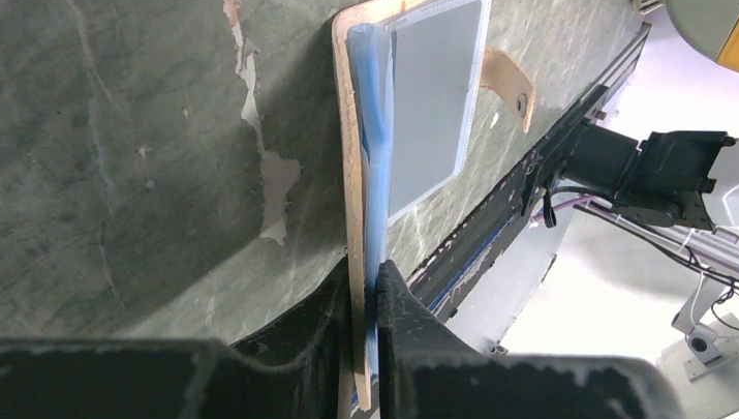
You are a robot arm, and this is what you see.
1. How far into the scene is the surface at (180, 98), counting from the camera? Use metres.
0.106 m.
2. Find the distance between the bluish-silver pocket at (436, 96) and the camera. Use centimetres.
19.6 cm.
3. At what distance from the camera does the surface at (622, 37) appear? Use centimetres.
48.6 cm.
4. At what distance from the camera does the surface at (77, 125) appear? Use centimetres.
9.1 cm.
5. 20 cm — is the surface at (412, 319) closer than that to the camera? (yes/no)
Yes.
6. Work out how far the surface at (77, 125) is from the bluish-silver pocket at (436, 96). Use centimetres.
14.1 cm.
